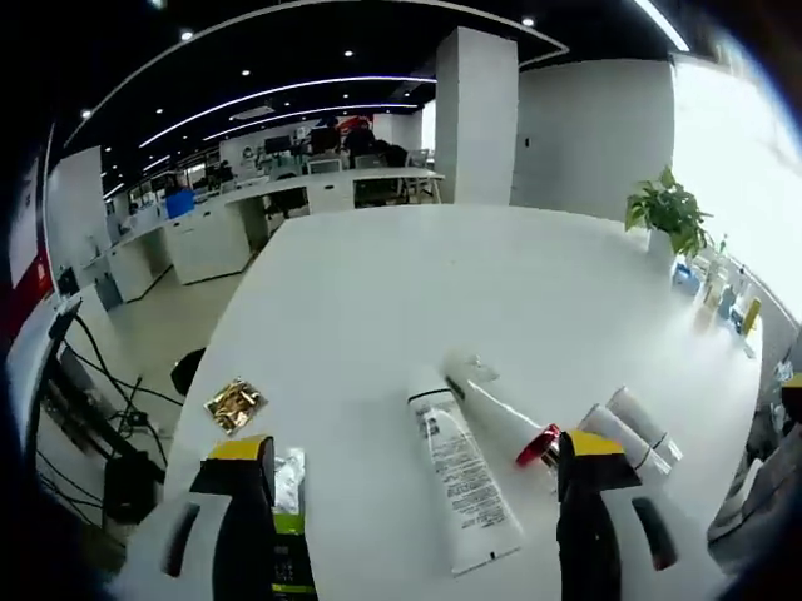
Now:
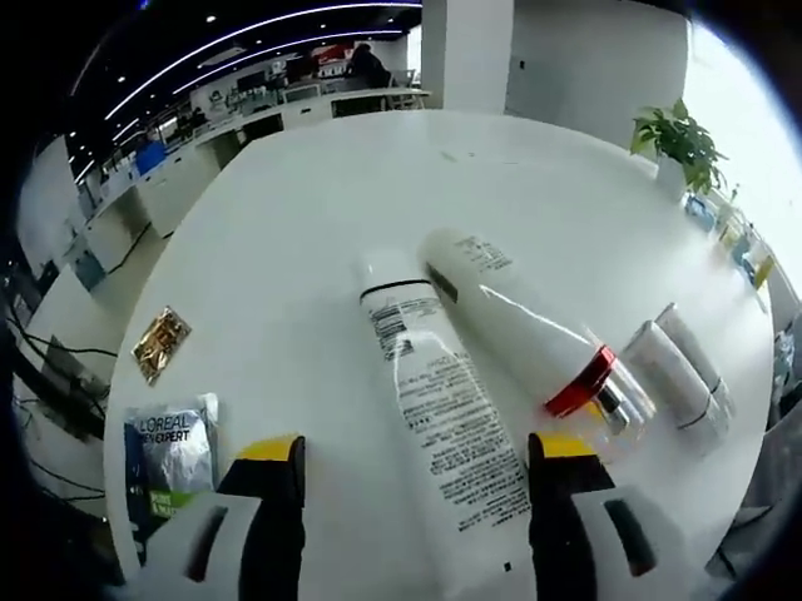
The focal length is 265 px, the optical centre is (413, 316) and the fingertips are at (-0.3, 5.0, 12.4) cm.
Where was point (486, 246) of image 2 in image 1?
[484, 366]
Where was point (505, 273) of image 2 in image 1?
[495, 384]
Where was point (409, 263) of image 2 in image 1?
[436, 377]
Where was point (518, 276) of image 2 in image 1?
[502, 386]
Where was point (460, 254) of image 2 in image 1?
[468, 371]
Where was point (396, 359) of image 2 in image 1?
[429, 437]
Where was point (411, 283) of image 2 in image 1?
[438, 392]
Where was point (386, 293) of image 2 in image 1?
[423, 399]
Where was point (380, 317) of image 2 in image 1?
[420, 413]
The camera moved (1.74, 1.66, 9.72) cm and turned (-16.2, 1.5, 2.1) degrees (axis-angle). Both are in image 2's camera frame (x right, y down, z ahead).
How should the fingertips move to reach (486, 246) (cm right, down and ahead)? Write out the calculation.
Same point in image 1: (484, 366)
Lens distortion: too large to triangulate
Depth ≈ 14.7 cm
Right of the camera ≈ 4.3 cm
Down from the camera ≈ -4.2 cm
From the fingertips = (right, down, depth) - fingertips = (4.3, -4.2, 14.7) - (-0.3, 5.0, 12.4) = (4.6, -9.2, 2.3) cm
Between the fingers? no
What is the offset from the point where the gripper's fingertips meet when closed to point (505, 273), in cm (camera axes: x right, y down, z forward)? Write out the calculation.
Same point in image 1: (495, 384)
Lens distortion: too large to triangulate
Depth ≈ 13.4 cm
Right of the camera ≈ 4.9 cm
Down from the camera ≈ -2.3 cm
From the fingertips = (right, down, depth) - fingertips = (4.9, -2.3, 13.4) - (-0.3, 5.0, 12.4) = (5.2, -7.3, 1.0) cm
Between the fingers? no
